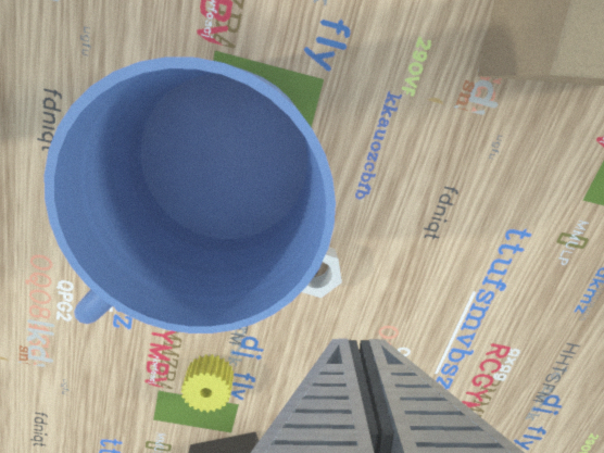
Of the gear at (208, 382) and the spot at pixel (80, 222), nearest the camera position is the spot at pixel (80, 222).
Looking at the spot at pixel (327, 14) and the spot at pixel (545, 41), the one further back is the spot at pixel (327, 14).
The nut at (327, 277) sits twenty-two centimetres from the camera.
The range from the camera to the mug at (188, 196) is twenty-one centimetres.
